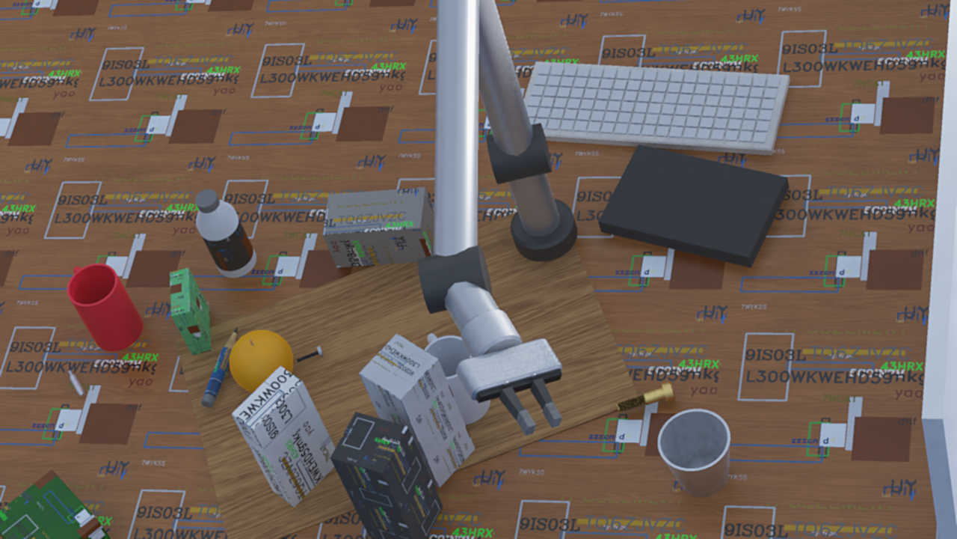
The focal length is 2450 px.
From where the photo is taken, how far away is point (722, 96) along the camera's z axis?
329.6 centimetres

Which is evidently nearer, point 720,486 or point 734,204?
point 720,486

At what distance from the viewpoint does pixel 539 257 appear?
3.198 metres

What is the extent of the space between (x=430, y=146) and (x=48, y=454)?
0.666m

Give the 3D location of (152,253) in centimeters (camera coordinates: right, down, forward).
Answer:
(-44.8, -2.2, 337.2)

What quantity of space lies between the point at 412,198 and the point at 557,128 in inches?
9.33

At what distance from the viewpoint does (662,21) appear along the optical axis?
11.223 feet

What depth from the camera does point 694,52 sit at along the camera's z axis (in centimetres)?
337.2

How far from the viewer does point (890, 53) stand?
329.5 centimetres

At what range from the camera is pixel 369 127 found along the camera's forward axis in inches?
134.74

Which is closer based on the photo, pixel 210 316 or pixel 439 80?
pixel 439 80

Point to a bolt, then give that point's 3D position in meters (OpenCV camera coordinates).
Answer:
(649,397), at (0.210, 0.158, 3.022)

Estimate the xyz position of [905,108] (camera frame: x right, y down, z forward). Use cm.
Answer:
(56.2, -21.1, 323.3)

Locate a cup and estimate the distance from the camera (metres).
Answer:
(697, 451), 2.972 metres

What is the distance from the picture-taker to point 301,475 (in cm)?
304.3

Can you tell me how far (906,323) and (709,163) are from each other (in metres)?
0.359

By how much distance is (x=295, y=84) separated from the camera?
350.4cm

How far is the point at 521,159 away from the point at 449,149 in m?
0.313
